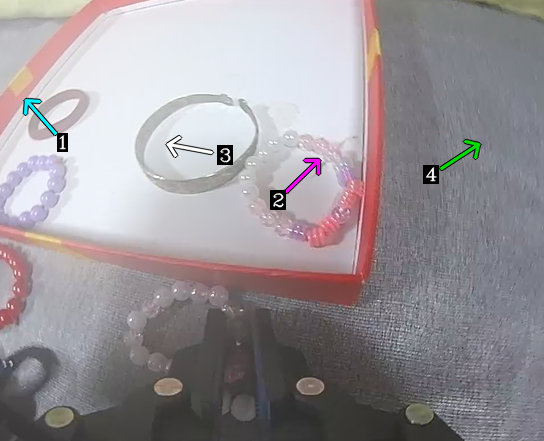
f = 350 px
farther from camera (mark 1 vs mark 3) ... mark 1
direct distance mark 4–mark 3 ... 16.3 cm
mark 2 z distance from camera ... 16.0 cm
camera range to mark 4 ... 15.9 cm
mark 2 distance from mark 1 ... 24.6 cm
